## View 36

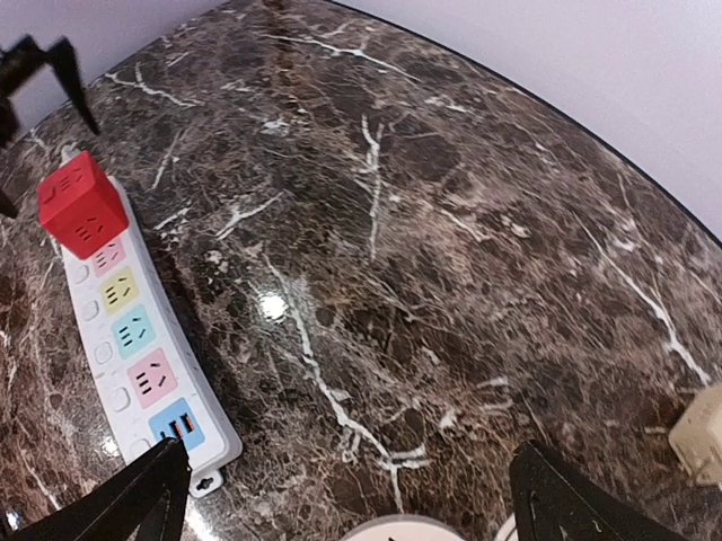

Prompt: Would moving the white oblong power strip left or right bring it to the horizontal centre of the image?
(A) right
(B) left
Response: (A)

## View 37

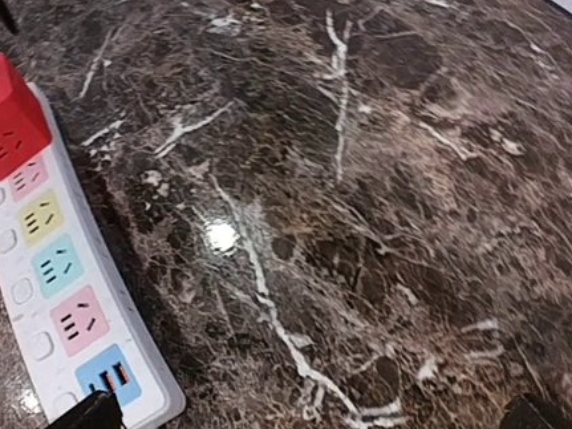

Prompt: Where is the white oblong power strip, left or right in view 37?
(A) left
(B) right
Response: (A)

